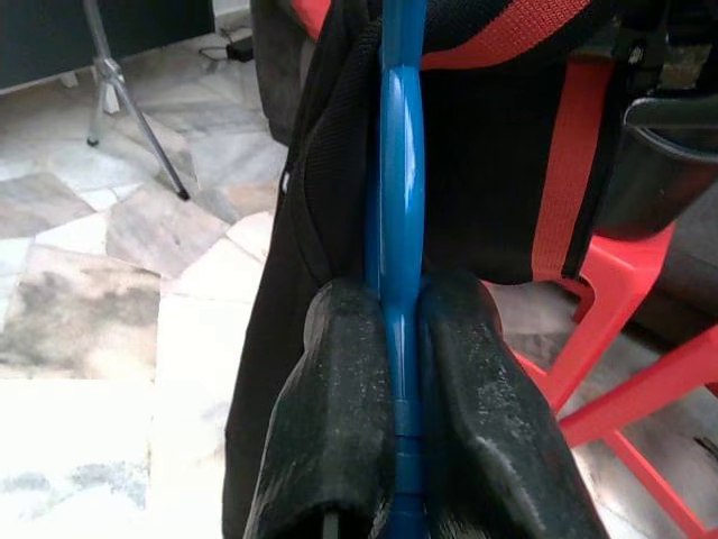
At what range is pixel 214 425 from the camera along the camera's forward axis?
87.7cm

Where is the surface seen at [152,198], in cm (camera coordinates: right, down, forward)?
(-57.3, -19.8, 123.0)

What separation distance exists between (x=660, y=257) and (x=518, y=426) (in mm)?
887

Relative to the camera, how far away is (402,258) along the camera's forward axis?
0.09m

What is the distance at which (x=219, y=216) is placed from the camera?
1229 millimetres

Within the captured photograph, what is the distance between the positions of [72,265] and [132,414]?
417mm

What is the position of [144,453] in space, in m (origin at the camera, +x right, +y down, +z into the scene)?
(-0.398, 0.332, 0.824)

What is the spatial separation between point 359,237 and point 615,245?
0.81 m

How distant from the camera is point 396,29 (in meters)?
0.09

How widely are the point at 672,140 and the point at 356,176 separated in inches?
27.02

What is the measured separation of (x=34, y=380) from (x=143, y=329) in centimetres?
21.0

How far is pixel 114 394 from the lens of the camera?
882 mm

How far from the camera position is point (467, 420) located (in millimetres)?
56

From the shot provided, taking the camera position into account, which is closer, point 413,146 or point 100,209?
point 413,146

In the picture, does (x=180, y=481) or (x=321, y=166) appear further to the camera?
(x=180, y=481)

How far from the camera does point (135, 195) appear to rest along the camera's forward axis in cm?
122.5

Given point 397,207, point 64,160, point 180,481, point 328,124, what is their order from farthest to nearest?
point 64,160
point 180,481
point 328,124
point 397,207

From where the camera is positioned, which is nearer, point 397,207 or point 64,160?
point 397,207

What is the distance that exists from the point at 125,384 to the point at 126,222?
45.7 centimetres

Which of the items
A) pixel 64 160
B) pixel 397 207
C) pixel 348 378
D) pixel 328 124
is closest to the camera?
pixel 348 378

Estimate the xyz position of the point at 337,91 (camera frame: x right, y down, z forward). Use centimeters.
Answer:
(-0.6, -4.2, 10.7)

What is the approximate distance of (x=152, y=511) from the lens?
768 millimetres

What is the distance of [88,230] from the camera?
1.12m
